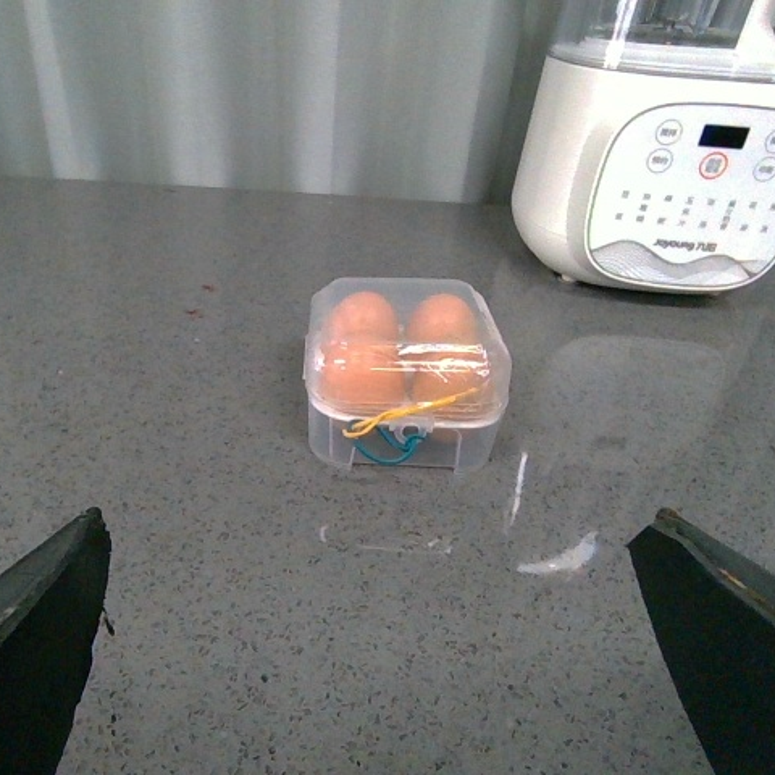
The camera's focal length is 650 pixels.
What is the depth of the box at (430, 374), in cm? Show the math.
True span ≈ 10.0 cm
Edge pixels: (304, 368), (508, 379)
Span in the image = √((508 - 304)² + (379 - 368)²) = 204 px
Depth = focal length · true span / span in the image = 650 · 10.0 / 204 = 31.9 cm
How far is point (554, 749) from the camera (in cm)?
21.2
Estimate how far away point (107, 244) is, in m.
0.585
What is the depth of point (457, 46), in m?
0.673
